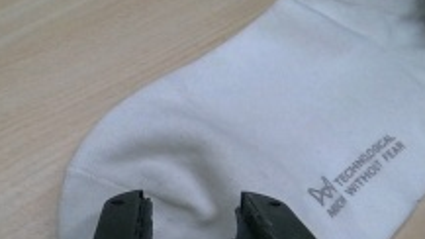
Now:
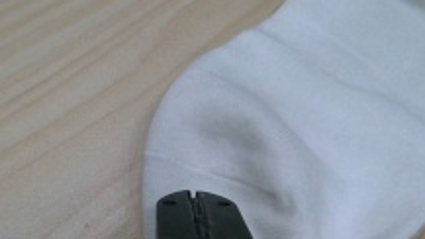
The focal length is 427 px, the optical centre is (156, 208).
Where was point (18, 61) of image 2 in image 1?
out of view
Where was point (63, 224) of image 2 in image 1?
out of view
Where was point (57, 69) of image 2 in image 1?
out of view
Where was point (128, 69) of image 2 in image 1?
out of view
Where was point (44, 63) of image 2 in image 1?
out of view
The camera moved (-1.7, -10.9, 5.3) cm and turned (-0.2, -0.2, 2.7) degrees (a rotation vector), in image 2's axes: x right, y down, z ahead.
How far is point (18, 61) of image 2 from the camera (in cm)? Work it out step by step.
Same point in image 1: out of view, so can't triangulate
Estimated depth ≈ 14.0 cm
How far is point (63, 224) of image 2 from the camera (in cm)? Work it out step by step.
Same point in image 1: out of view, so can't triangulate
Estimated depth ≈ 11.5 cm
